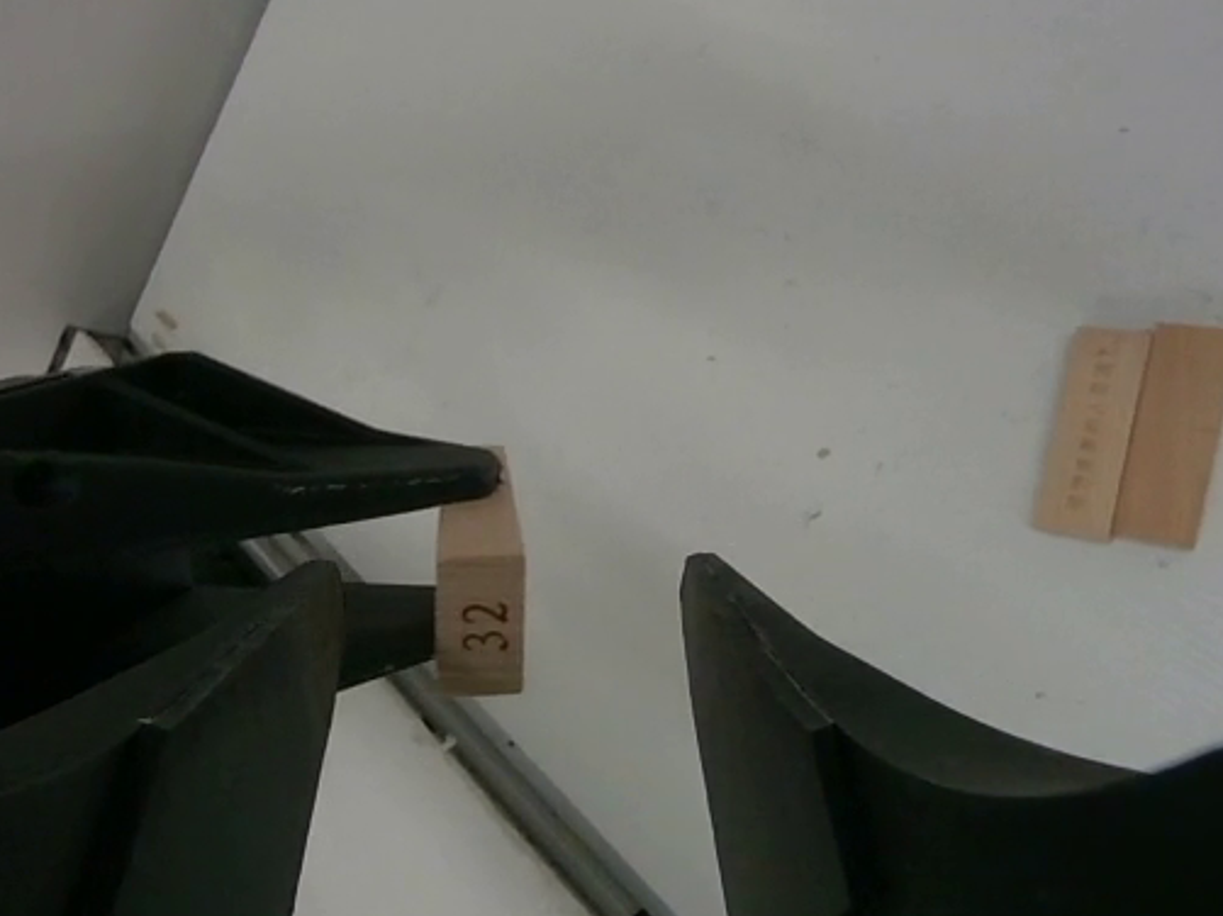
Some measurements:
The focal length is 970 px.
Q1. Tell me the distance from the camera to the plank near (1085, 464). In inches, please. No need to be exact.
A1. Approx. 13 inches.

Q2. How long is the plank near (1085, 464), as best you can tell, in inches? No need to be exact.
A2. Approx. 3 inches.

